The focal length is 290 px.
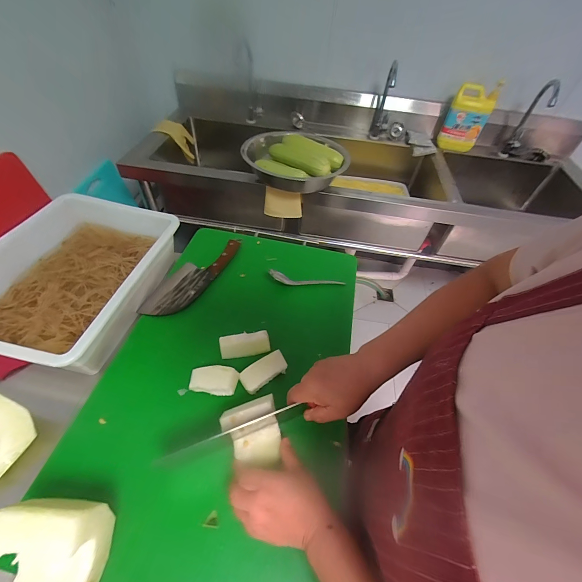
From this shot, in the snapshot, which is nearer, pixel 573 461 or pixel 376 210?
pixel 573 461

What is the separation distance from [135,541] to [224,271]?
45.5 centimetres

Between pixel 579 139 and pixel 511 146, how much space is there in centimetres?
33.1

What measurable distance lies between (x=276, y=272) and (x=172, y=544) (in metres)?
0.466

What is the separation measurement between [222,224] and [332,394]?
1.017 m

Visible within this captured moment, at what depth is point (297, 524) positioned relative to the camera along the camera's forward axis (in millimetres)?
325

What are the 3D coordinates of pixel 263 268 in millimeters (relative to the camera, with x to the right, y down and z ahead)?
(-64, -53, 664)

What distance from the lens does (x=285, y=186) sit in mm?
905

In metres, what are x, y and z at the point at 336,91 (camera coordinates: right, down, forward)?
(0.196, -0.863, 1.238)

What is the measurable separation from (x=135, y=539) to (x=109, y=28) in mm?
1568

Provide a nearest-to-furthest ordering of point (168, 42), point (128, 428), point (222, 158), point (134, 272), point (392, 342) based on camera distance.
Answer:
point (392, 342) < point (128, 428) < point (134, 272) < point (168, 42) < point (222, 158)

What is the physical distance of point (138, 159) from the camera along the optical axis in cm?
109.7

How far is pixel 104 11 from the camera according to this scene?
3.359 ft

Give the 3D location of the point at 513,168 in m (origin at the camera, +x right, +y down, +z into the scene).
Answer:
(0.982, -0.540, 1.265)

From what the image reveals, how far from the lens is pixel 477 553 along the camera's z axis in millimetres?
155

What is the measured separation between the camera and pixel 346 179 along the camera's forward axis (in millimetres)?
1331

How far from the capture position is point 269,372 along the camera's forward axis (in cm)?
47.7

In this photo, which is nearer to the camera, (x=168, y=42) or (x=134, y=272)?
(x=134, y=272)

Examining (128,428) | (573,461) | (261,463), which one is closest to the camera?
(573,461)

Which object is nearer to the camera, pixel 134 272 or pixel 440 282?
pixel 134 272

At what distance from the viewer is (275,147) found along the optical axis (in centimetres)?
94.1

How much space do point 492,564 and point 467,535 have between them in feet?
0.050

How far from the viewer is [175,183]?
102.4 cm
